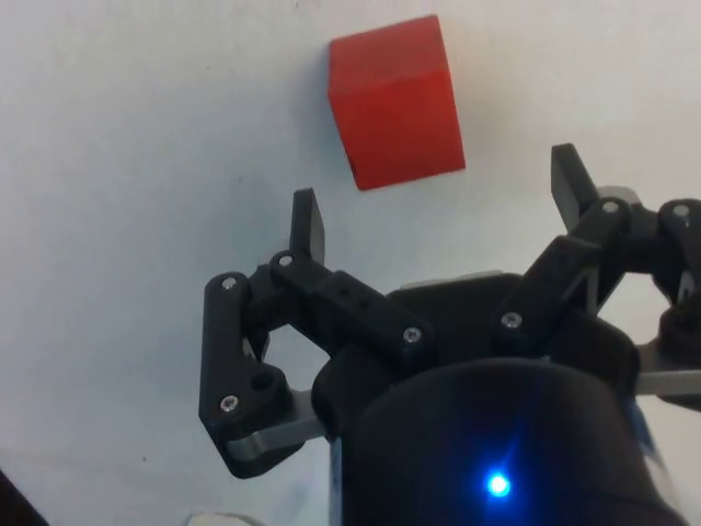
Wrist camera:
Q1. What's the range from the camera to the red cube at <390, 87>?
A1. 26 cm.

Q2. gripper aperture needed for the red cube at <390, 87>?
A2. 5 cm.

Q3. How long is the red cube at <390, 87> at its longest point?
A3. 7 cm.

